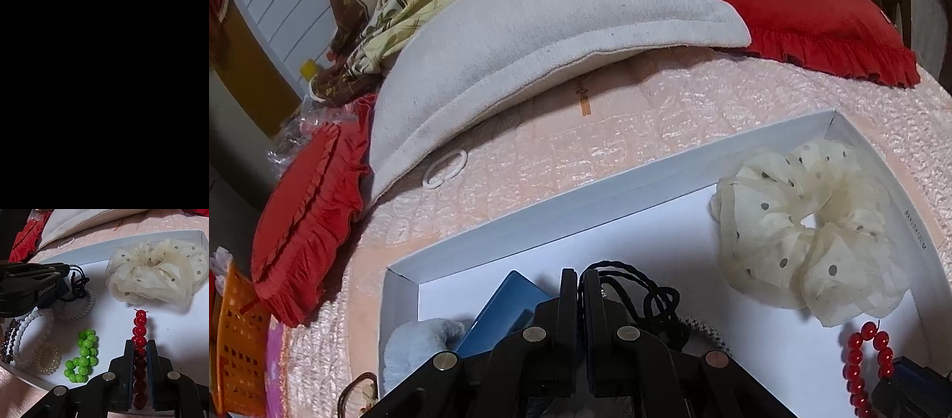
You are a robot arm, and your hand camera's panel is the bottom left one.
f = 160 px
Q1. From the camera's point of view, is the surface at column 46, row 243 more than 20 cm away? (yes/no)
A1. yes

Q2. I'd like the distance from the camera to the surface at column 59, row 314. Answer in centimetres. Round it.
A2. 22

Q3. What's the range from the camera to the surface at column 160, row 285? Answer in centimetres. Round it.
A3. 13

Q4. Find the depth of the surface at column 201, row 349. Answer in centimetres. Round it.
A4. 12

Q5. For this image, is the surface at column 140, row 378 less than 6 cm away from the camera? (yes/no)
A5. no

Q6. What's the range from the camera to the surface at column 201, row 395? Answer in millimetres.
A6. 59

